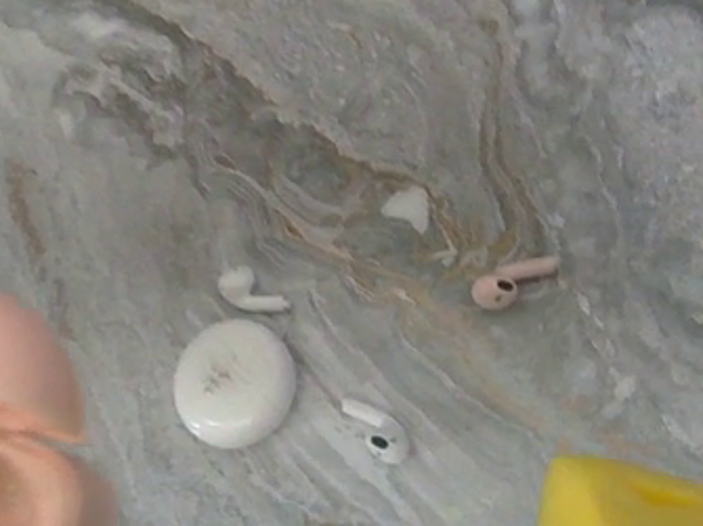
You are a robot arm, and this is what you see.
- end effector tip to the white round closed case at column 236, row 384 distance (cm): 22.0
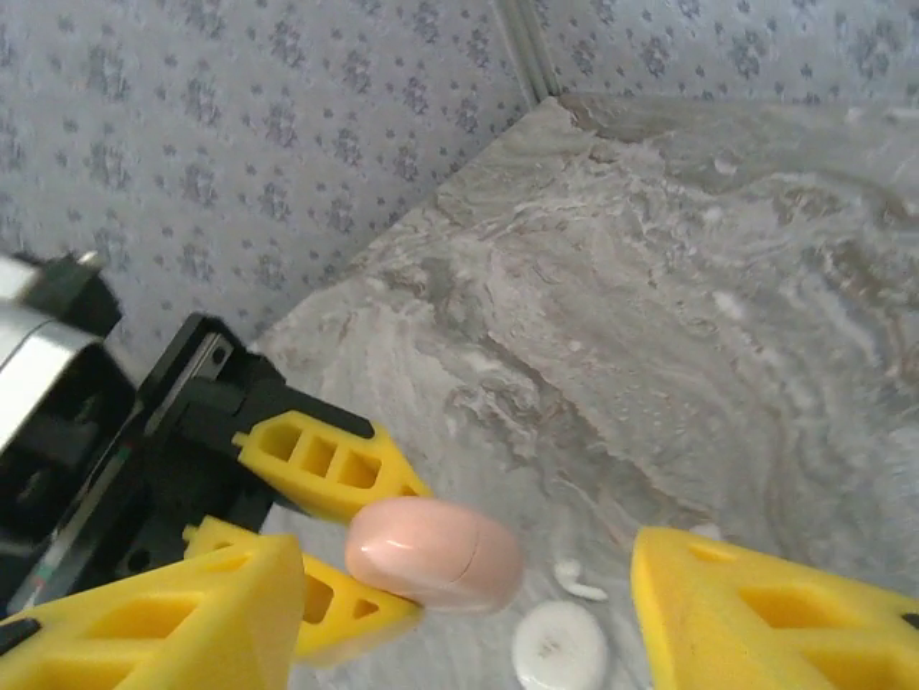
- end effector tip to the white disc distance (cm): 22.4
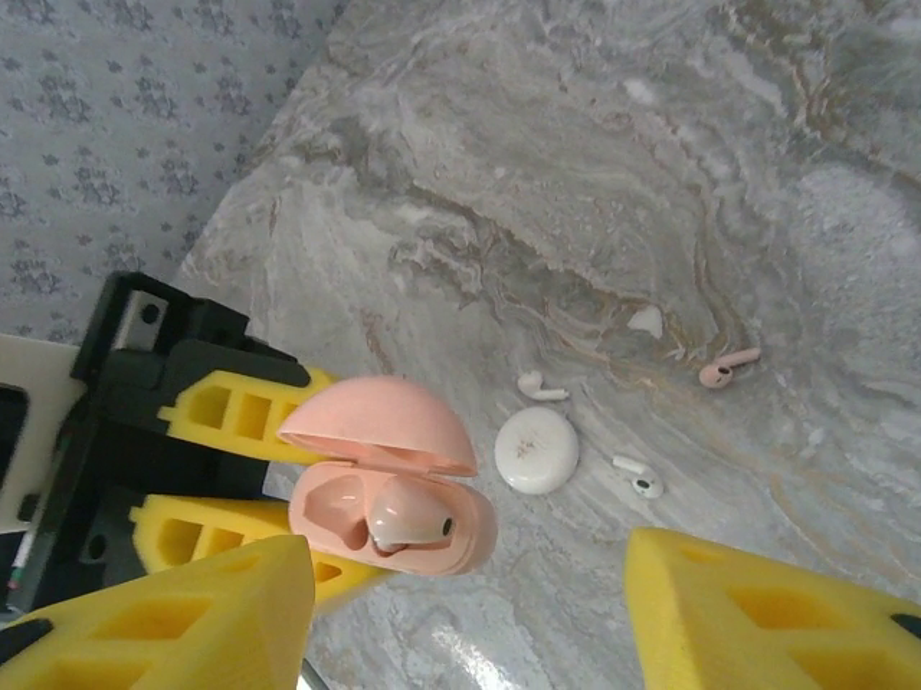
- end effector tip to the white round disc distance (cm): 22.4
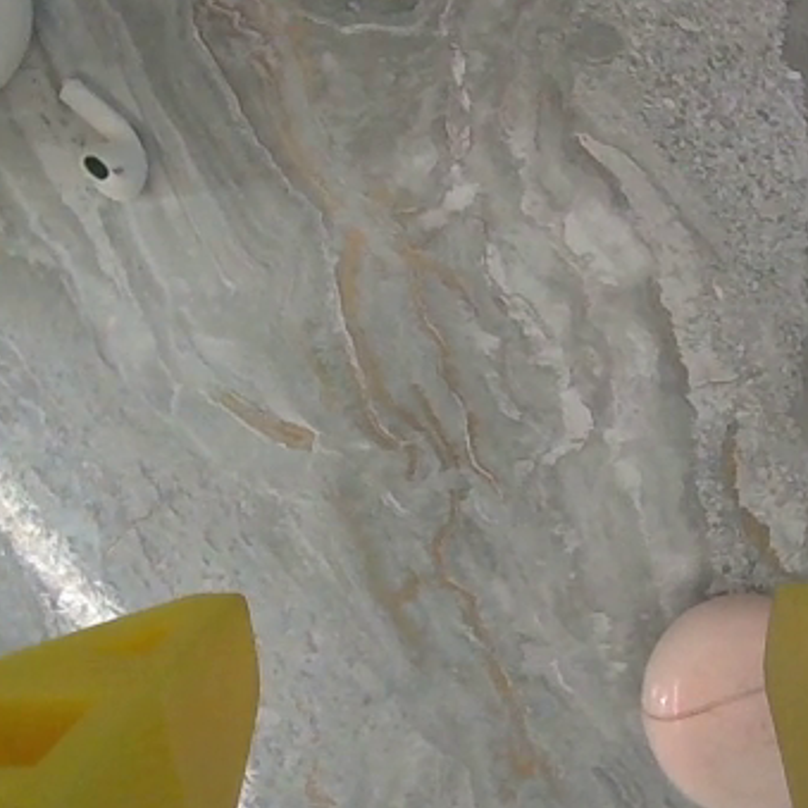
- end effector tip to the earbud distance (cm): 16.2
